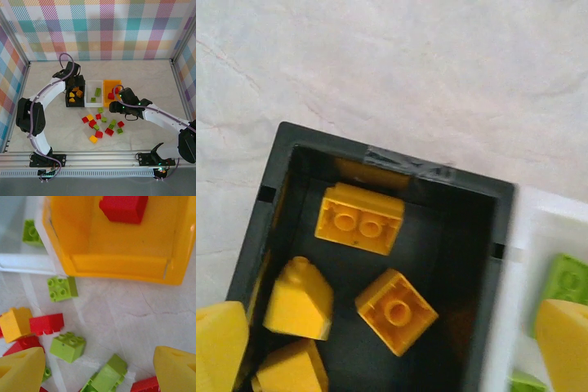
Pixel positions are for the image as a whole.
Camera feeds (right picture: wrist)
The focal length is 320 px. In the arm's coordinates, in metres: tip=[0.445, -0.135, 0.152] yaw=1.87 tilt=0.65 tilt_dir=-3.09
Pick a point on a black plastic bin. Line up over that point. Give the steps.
Black plastic bin: pixel (328, 141)
Spot straight below the gripper: (356, 280)
Gap right in the picture ~ -0.020 m
Gap up in the picture ~ 0.070 m
Picture right, in the arm's axes = (cos(yaw), sin(yaw)) = (cos(1.87), sin(1.87)) = (-0.295, 0.956)
Picture up, in the arm's axes = (-sin(yaw), cos(yaw)) = (-0.956, -0.295)
Move = gap right * picture right + gap up * picture up = -0.020 * (-0.295, 0.956) + 0.070 * (-0.956, -0.295) = (-0.061, -0.040) m
Goal = tip + move = (0.445, -0.135) + (-0.061, -0.040) = (0.384, -0.175) m
Distance to move = sqrt((-0.061)**2 + (-0.040)**2) = 0.073 m
Lined up before the move (within 0.02 m)? 0.073 >= 0.02, so no
